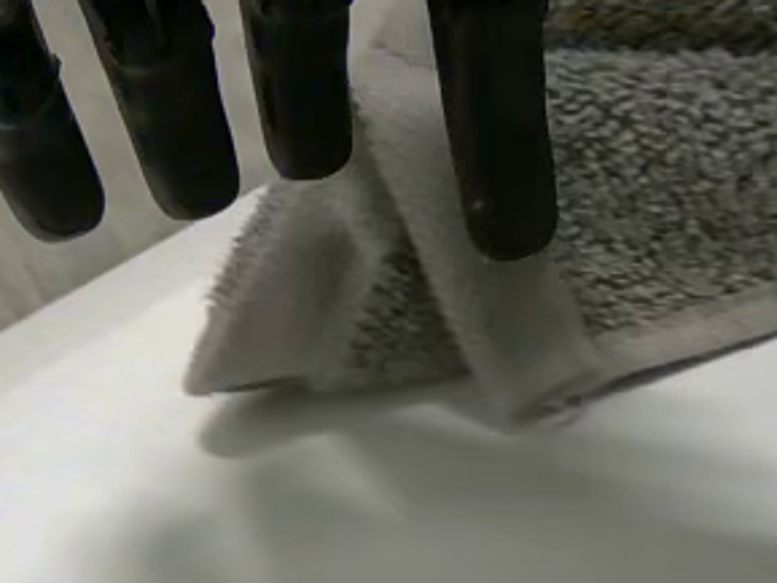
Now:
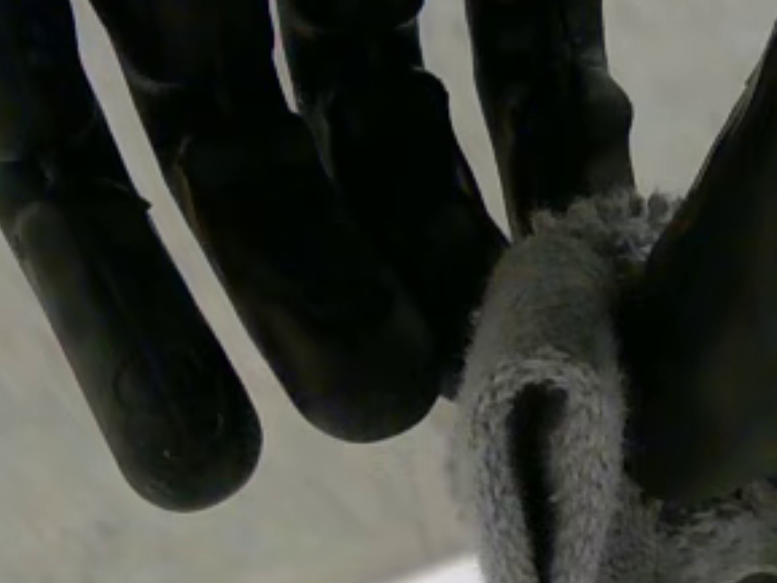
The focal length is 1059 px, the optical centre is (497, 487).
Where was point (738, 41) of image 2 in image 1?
out of view
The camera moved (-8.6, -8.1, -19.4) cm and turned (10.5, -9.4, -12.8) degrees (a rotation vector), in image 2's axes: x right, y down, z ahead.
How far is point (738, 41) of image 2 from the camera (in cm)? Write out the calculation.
In image 1: out of view, so can't triangulate
Estimated depth ~ 81.6 cm
